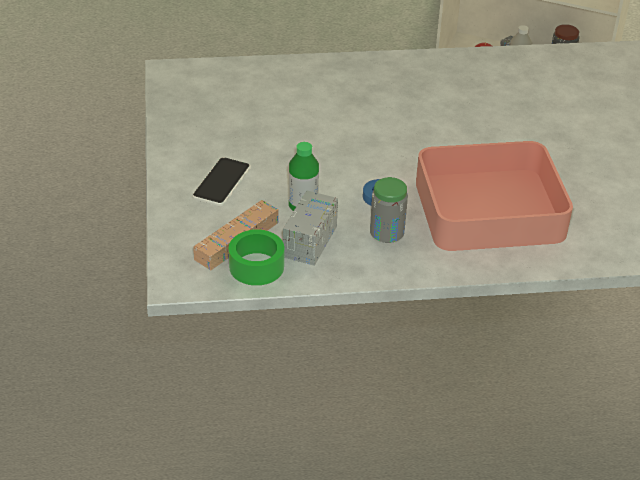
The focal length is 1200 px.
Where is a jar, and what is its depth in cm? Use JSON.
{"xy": [388, 210], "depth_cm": 223.4}
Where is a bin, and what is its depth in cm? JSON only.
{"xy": [491, 195], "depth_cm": 240.8}
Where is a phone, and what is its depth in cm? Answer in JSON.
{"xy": [221, 181], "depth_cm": 241.2}
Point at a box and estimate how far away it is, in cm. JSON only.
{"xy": [222, 237], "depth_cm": 224.0}
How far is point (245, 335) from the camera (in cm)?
324.0
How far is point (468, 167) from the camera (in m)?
2.452
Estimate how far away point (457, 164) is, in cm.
244.3
